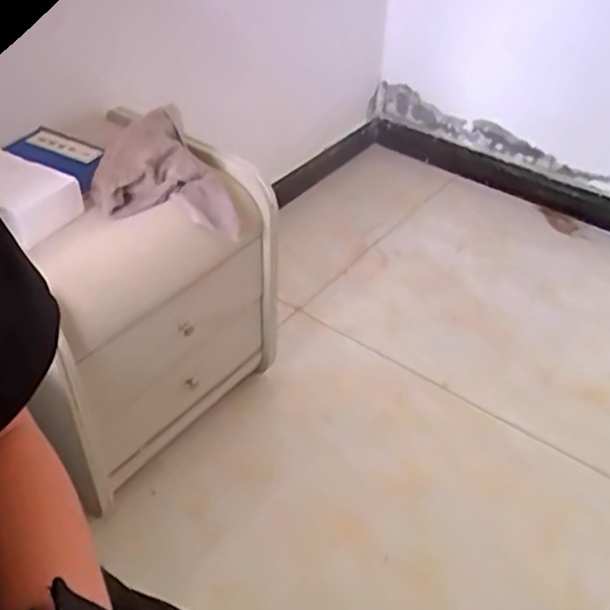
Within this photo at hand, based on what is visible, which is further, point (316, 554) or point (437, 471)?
point (437, 471)

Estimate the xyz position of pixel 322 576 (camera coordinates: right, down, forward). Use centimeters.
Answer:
(2.8, 42.5, 100.3)

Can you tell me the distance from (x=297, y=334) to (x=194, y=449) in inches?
13.69

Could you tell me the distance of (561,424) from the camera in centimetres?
120.8

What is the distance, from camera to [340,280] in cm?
161.9

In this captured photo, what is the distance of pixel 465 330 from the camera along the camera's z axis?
4.476 feet

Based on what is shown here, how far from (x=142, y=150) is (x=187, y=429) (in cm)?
51.8

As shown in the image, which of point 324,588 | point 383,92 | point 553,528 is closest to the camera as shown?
point 324,588

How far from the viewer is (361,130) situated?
206.0 centimetres

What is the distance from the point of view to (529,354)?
1.24 metres

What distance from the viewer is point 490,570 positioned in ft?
3.59

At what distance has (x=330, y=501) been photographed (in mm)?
1025

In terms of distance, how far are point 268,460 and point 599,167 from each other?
1.30 meters

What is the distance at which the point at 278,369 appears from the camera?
131.6 centimetres

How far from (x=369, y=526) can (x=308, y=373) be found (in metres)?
0.41

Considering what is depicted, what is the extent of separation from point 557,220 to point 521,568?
3.677ft

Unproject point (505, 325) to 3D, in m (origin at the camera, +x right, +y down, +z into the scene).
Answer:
(0.436, 0.045, 1.396)

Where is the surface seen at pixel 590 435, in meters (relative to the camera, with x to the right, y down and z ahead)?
(0.536, 0.245, 1.203)

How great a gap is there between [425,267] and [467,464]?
631mm

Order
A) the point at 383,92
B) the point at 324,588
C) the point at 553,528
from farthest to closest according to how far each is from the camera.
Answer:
the point at 383,92 > the point at 553,528 > the point at 324,588

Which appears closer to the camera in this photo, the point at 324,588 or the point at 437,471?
the point at 324,588

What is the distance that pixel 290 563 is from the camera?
1.03m
